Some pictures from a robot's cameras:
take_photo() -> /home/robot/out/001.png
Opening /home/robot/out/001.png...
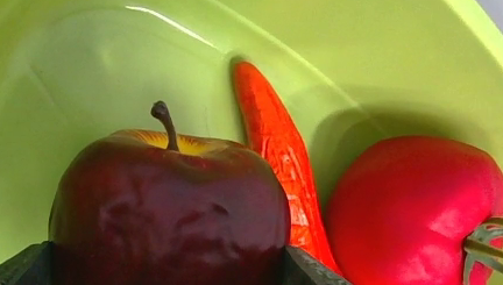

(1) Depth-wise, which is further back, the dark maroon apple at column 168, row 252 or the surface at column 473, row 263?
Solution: The surface at column 473, row 263.
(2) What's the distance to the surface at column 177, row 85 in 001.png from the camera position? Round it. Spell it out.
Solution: Nineteen centimetres.
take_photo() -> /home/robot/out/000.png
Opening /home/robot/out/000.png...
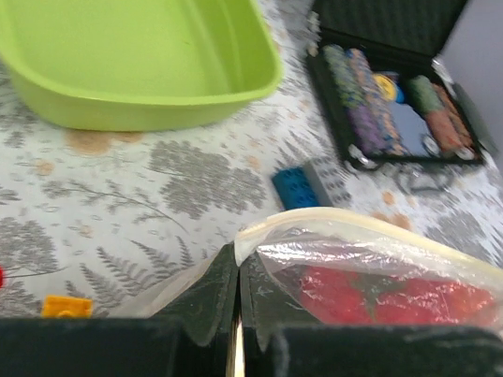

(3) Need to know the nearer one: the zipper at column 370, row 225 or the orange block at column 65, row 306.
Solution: The zipper.
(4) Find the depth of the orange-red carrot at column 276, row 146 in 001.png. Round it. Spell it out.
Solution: Twenty centimetres.
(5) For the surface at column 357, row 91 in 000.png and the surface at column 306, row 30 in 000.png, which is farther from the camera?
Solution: The surface at column 306, row 30 in 000.png.
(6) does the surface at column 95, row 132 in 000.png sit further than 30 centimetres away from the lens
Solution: Yep.
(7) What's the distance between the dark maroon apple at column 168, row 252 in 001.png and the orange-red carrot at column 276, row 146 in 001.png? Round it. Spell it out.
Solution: Nine centimetres.
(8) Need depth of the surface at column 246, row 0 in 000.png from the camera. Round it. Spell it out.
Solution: Forty-seven centimetres.
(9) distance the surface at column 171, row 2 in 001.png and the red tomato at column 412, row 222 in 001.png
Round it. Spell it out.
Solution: Twelve centimetres.
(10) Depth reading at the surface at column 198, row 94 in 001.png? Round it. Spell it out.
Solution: Twenty centimetres.
